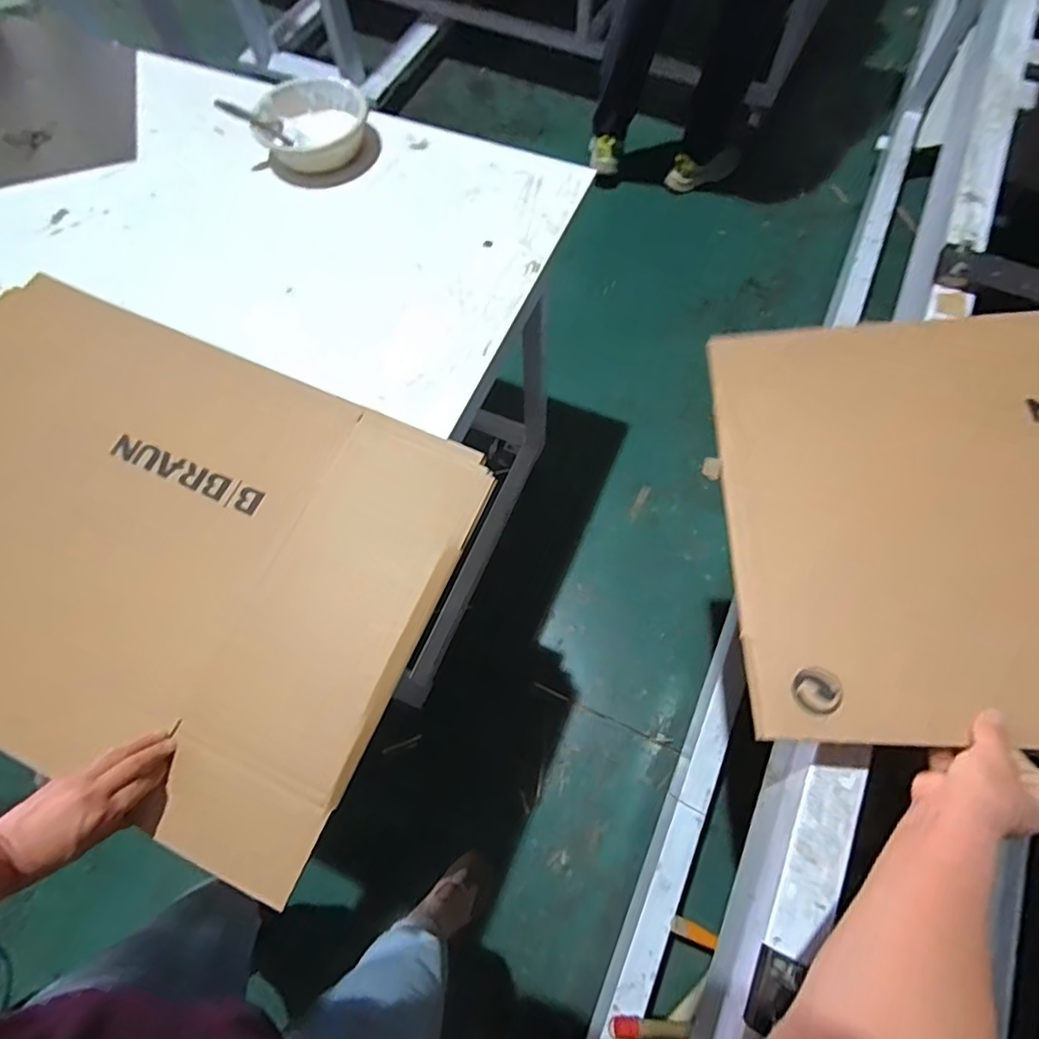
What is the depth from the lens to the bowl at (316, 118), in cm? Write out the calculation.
Opposite edges: (252, 128), (366, 128)
Physical size parallel to the image plane ≈ 20.2 cm
Size in the image = 366 − 252 = 114 px
Focal length ≈ 570 px
Distance from the camera = focal length × physical size / size in the image = 570 × 20.2 / 114 = 101.0 cm
